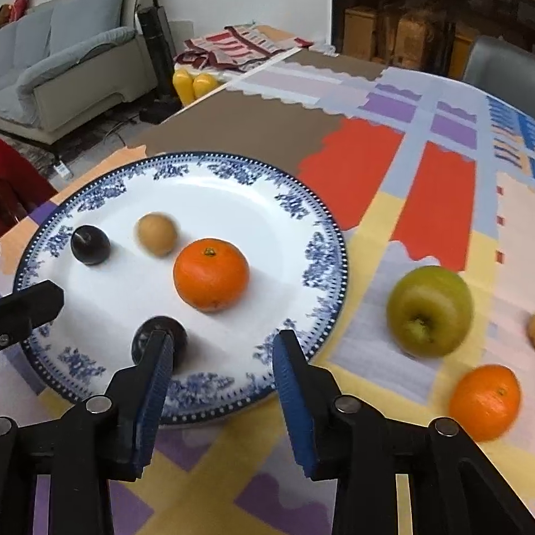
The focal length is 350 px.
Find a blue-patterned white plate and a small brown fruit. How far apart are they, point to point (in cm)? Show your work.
Blue-patterned white plate: pixel (239, 199), depth ~ 25.2 cm
Small brown fruit: pixel (156, 229), depth ~ 21.4 cm
Difference in the image plane ~ 6.0 cm
Depth difference = 25.2 - 21.4 = 3.8 cm
Total distance = sqrt(difference in the image plane**2 + depth difference**2) = sqrt(6.0**2 + 3.8**2) = 7.1 cm
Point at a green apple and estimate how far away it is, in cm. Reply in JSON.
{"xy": [432, 302], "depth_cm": 13.9}
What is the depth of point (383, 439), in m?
0.062
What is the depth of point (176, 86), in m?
1.171
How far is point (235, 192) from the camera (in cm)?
25.7
